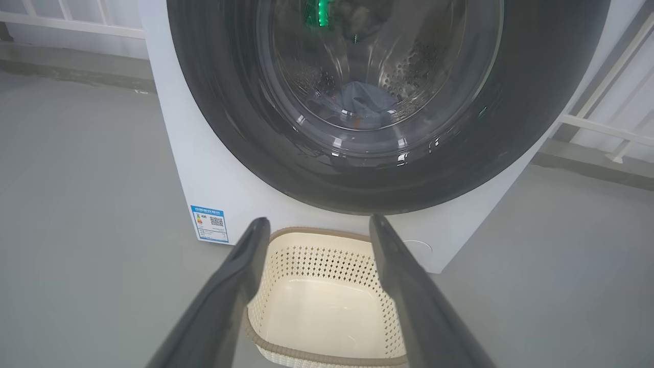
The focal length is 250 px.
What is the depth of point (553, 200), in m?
0.972
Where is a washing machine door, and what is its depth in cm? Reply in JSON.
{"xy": [230, 128], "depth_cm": 34.5}
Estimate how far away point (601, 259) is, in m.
0.740
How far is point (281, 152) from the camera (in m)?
0.369
